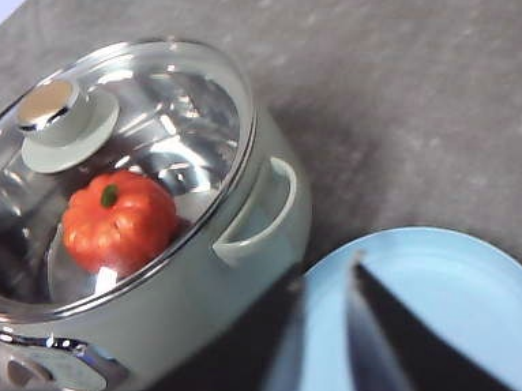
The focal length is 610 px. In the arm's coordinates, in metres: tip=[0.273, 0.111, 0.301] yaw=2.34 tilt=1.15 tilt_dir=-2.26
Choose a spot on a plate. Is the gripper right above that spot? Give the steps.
Plate: pixel (466, 311)
Going straight down, the gripper lands: below the picture
Gap right in the picture ≈ 0.031 m
Gap up in the picture ≈ 0.141 m
Picture right, in the arm's axes = (cos(yaw), sin(yaw)) = (cos(2.34), sin(2.34)) = (-0.696, 0.718)
Picture up, in the arm's axes = (-sin(yaw), cos(yaw)) = (-0.718, -0.696)
Move = gap right · picture right + gap up · picture up = 0.031 · (-0.696, 0.718) + 0.141 · (-0.718, -0.696) = (-0.123, -0.076) m
New position = tip + move = (0.273, 0.111) + (-0.123, -0.076) = (0.150, 0.035) m
Length of the move = √((-0.123)² + (-0.076)²) = 0.145 m
Lined up (within 0.02 m)? 0.145 ≥ 0.02, so no
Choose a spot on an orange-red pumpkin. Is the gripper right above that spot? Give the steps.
Orange-red pumpkin: pixel (117, 220)
Going straight down, the gripper lands: below the picture
Gap right in the picture ≈ -0.193 m
Gap up in the picture ≈ 0.191 m
Picture right, in the arm's axes = (cos(yaw), sin(yaw)) = (cos(2.34), sin(2.34)) = (-0.696, 0.718)
Picture up, in the arm's axes = (-sin(yaw), cos(yaw)) = (-0.718, -0.696)
Move = gap right · picture right + gap up · picture up = -0.193 · (-0.696, 0.718) + 0.191 · (-0.718, -0.696) = (-0.003, -0.272) m
New position = tip + move = (0.273, 0.111) + (-0.003, -0.272) = (0.270, -0.161) m
Length of the move = √((-0.003)² + (-0.272)²) = 0.272 m
Lined up (within 0.02 m)? 0.272 ≥ 0.02, so no
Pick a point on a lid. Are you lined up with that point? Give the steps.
Lid: pixel (175, 106)
Going straight down, the gripper lands: below the picture
Gap right in the picture ≈ -0.173 m
Gap up in the picture ≈ 0.307 m
Picture right, in the arm's axes = (cos(yaw), sin(yaw)) = (cos(2.34), sin(2.34)) = (-0.696, 0.718)
Picture up, in the arm's axes = (-sin(yaw), cos(yaw)) = (-0.718, -0.696)
Move = gap right · picture right + gap up · picture up = -0.173 · (-0.696, 0.718) + 0.307 · (-0.718, -0.696) = (-0.100, -0.338) m
New position = tip + move = (0.273, 0.111) + (-0.100, -0.338) = (0.173, -0.227) m
Length of the move = √((-0.100)² + (-0.338)²) = 0.352 m
Lined up (within 0.02 m)? 0.352 ≥ 0.02, so no
